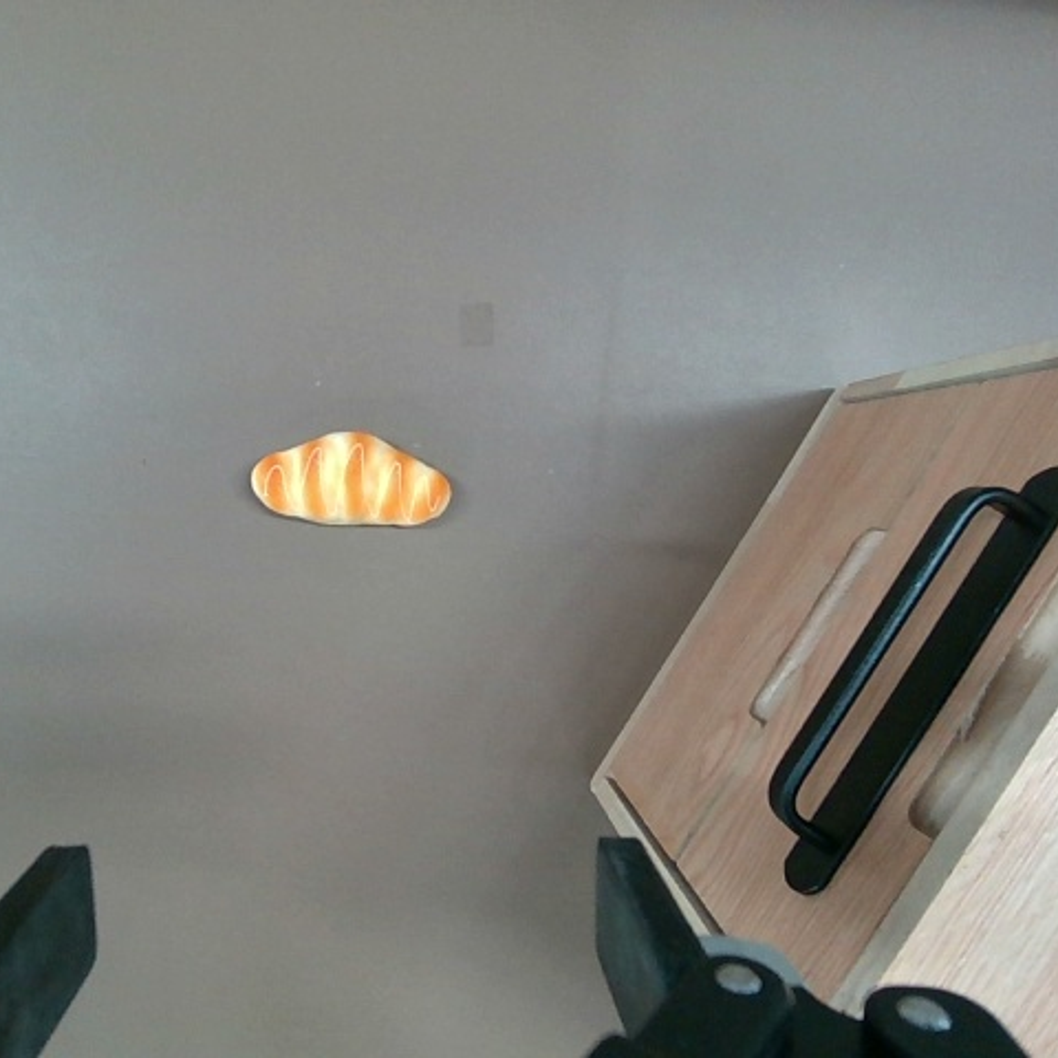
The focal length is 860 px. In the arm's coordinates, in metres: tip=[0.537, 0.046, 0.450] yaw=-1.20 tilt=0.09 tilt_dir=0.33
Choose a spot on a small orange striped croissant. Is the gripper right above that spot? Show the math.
Small orange striped croissant: at (340, 479)
Going straight down, the gripper lands at: (380, 567)
Gap right in the picture ≈ -0.024 m
Gap up in the picture ≈ 0.062 m
Picture right, in the arm's axes = (cos(yaw), sin(yaw)) = (cos(-1.20), sin(-1.20)) = (0.362, -0.932)
Picture up, in the arm's axes = (-sin(yaw), cos(yaw)) = (0.932, 0.362)
Move = gap right × picture right + gap up × picture up = -0.024 × (0.362, -0.932) + 0.062 × (0.932, 0.362) = (0.049, 0.045) m
Goal = tip + move = (0.537, 0.046) + (0.049, 0.045) = (0.586, 0.091) m
Distance to move = √(0.049² + 0.045²) = 0.067 m
Lined up (within 0.02 m)? 0.067 ≥ 0.02, so no
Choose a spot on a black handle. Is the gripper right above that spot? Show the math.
Black handle: at (1037, 508)
Going straight down, the gripper lands at: (380, 567)
Gap right in the picture ≈ 0.274 m
Gap up in the picture ≈ 0.049 m
Picture right, in the arm's axes = (cos(yaw), sin(yaw)) = (cos(-1.20), sin(-1.20)) = (0.362, -0.932)
Picture up, in the arm's axes = (-sin(yaw), cos(yaw)) = (0.932, 0.362)
Move = gap right × picture right + gap up × picture up = 0.274 × (0.362, -0.932) + 0.049 × (0.932, 0.362) = (0.145, -0.238) m
Goal = tip + move = (0.537, 0.046) + (0.145, -0.238) = (0.682, -0.192) m
Distance to move = √(0.145² + (-0.238)²) = 0.279 m
Lined up (within 0.02 m)? 0.279 ≥ 0.02, so no
